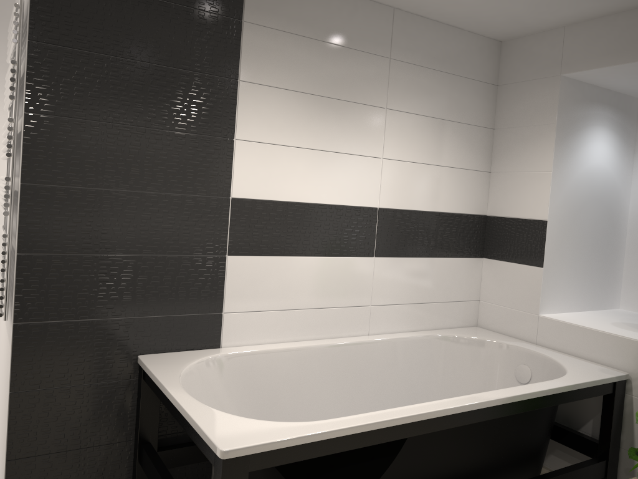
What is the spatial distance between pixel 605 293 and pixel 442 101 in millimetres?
1653

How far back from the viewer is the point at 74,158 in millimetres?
2277

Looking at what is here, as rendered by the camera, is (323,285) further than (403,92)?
No

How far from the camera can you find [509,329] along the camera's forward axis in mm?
3414

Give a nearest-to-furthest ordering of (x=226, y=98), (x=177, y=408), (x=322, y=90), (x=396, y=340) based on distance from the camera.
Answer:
(x=177, y=408), (x=226, y=98), (x=322, y=90), (x=396, y=340)

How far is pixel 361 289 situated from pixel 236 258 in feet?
2.60

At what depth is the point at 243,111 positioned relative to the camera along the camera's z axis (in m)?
2.65

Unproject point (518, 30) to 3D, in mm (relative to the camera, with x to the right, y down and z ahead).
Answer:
(1196, -1147, 3318)

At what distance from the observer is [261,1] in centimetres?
266

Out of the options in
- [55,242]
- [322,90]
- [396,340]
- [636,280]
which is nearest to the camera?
[55,242]

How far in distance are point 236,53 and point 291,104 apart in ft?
1.22

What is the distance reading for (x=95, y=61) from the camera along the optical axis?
7.52 ft

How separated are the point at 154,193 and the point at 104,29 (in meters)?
0.71

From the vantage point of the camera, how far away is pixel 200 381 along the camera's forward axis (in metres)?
2.44

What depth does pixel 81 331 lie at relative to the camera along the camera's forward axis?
7.69ft

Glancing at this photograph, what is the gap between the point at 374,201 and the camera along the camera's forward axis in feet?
10.2

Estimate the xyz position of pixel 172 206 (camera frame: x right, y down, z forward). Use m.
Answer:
(-0.67, -0.07, 2.51)

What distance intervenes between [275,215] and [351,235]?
1.59 feet

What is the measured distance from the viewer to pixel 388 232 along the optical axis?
10.4 feet

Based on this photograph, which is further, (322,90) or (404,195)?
(404,195)

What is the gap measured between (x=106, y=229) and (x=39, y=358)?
1.92ft

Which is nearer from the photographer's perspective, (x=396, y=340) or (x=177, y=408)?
(x=177, y=408)

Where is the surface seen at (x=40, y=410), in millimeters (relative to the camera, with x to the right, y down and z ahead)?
(-1149, 781, 2280)
